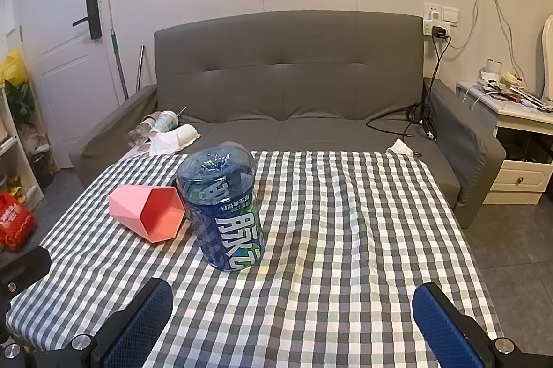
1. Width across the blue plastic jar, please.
6.3 cm.
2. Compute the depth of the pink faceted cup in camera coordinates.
28.4 cm.
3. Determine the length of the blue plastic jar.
12.1 cm.
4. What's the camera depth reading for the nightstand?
108.1 cm.
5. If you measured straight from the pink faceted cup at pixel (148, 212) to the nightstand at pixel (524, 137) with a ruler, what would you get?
156.3 cm.
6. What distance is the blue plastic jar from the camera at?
23.2 cm.
